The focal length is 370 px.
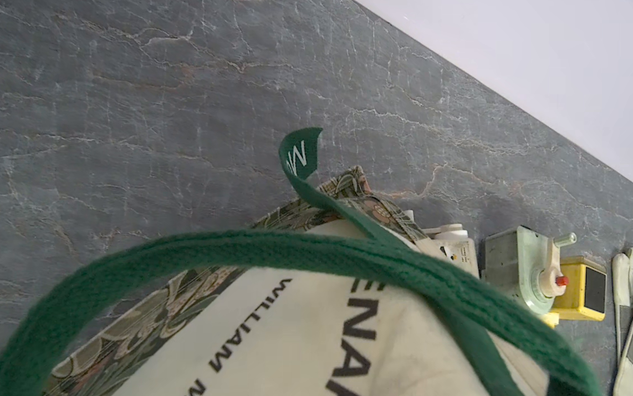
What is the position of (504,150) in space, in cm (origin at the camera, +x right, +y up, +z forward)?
(25.1, 5.7, 48.1)

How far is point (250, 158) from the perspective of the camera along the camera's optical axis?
1.145ft

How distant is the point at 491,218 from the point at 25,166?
0.451 metres

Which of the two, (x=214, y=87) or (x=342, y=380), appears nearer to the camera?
(x=342, y=380)

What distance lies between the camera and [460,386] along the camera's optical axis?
74mm

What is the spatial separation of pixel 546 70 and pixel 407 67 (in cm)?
18.0

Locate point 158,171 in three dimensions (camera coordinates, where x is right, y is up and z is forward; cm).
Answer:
(-12.3, 1.8, 31.8)

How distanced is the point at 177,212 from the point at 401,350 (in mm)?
264

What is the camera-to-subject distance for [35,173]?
289 mm

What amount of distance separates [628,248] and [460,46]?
42.9 centimetres

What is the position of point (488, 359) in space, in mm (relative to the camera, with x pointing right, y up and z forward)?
(40, -35, 80)

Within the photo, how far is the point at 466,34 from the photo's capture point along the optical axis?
1.444ft

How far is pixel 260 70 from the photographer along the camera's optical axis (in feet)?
1.220

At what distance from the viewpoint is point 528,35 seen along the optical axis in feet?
1.382

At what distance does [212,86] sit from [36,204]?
0.515 feet

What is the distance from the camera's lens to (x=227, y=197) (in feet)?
1.093

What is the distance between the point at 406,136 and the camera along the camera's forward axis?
42.2 cm

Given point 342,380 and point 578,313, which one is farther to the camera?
point 578,313

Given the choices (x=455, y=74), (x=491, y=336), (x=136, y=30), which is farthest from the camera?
(x=455, y=74)

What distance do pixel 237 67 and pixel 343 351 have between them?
0.310m

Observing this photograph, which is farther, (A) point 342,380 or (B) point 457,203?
(B) point 457,203

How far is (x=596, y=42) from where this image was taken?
408mm

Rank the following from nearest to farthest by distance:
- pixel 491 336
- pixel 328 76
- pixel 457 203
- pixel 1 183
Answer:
1. pixel 491 336
2. pixel 1 183
3. pixel 328 76
4. pixel 457 203
